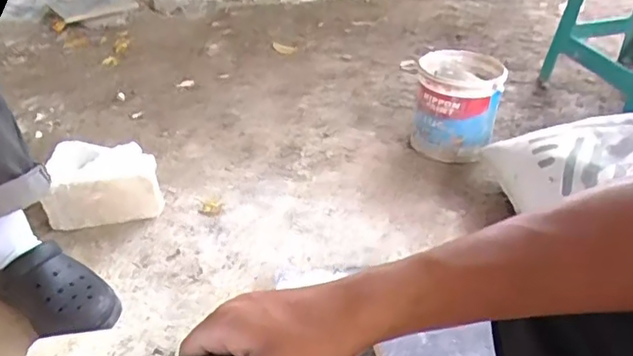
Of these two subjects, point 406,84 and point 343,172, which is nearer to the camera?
point 343,172

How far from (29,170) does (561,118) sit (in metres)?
1.214

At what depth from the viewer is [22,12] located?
1777 mm

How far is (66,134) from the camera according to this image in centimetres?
124.4

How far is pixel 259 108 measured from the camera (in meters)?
1.331

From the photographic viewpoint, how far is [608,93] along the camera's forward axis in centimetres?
149.4

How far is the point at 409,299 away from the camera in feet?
1.046

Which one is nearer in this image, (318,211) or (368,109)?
(318,211)

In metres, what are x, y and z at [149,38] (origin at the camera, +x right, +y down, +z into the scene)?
(-0.507, -0.424, 1.689)

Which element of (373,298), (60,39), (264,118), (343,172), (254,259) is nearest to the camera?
(373,298)

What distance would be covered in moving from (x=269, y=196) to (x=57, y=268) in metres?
0.393

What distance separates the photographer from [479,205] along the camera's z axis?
3.503ft

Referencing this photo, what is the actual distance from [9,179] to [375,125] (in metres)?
0.787

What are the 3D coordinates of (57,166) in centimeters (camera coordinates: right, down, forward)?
(-46.2, -2.1, 99.4)

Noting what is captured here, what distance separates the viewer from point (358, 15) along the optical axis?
69.42 inches

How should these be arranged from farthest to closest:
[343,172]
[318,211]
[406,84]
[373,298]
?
1. [406,84]
2. [343,172]
3. [318,211]
4. [373,298]

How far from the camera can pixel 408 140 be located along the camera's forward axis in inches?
46.56

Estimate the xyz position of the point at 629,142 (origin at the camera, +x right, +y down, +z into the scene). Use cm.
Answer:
(48.8, -5.5, 87.2)

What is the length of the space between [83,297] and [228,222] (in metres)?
0.282

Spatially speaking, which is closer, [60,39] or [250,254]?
[250,254]

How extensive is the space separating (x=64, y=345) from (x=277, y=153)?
2.604 feet

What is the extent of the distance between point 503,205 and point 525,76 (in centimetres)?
64.2

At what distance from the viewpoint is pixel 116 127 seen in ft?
4.176
